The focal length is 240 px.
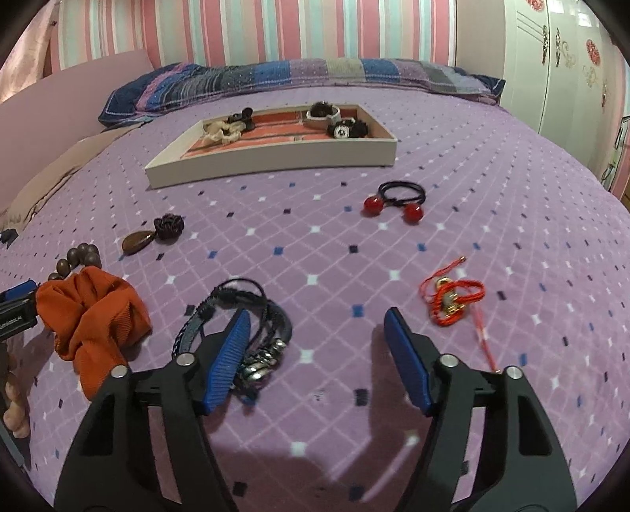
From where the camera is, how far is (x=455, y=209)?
0.687 feet

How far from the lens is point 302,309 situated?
142 mm

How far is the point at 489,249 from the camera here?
0.551 feet

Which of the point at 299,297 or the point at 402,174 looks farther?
the point at 402,174

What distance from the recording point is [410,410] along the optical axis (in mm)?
95

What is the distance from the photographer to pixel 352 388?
0.350ft

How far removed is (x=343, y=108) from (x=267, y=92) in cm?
63.8

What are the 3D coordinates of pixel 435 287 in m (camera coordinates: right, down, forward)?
(0.079, 0.021, 0.146)

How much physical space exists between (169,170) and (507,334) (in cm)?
38.0

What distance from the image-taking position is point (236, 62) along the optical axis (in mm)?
1238

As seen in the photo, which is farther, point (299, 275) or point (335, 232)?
point (335, 232)

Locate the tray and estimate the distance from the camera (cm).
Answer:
[275,157], 26.6 cm

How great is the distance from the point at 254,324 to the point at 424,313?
101mm

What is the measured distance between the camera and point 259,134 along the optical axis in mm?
389

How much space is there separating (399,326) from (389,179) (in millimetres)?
200

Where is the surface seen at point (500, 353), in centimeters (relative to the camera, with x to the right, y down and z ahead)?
(11.1, 5.9, 10.6)

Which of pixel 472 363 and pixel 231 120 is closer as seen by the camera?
pixel 472 363

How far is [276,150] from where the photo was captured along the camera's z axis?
259 millimetres
